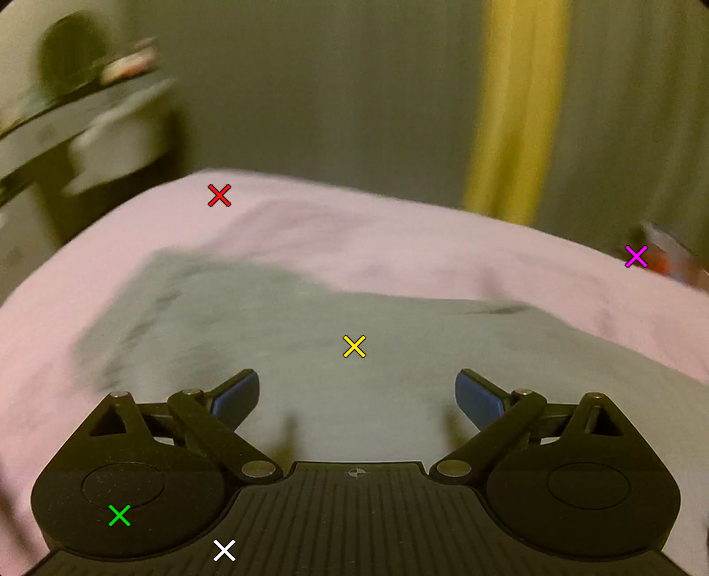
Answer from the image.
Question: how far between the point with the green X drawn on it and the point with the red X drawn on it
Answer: Roughly 19.4 in.

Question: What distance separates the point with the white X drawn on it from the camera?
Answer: 1.5 in from the camera.

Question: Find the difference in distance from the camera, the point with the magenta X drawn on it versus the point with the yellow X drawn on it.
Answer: By about 25.3 in.

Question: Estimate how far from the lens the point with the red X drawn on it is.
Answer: About 18.0 in from the camera.

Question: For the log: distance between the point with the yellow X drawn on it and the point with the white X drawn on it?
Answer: Estimated: 8.0 in.

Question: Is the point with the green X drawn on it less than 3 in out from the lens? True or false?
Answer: true

